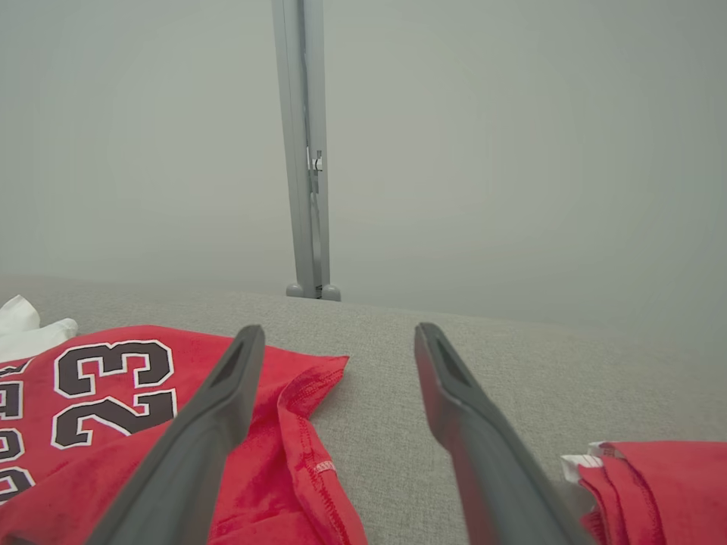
Prompt: Find the distance between the point at (x=307, y=224) and the camera. Measure in centimeters. Format: JSON
Response: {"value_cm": 71.9}

Prompt: Is the point at (x=182, y=369) at a shallower depth than the point at (x=520, y=344)? Format: JSON
Response: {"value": true}

Prompt: How far off is the point at (x=50, y=359) from whoever took this picture, in centimeters? Format: JSON
Response: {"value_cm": 24.5}

Prompt: The point at (x=286, y=264) — depth, in centimeters? Format: JSON
Response: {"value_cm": 75.9}

Prompt: please estimate depth for the point at (x=194, y=29)
Measure in centimeters. Format: JSON
Response: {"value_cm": 60.4}

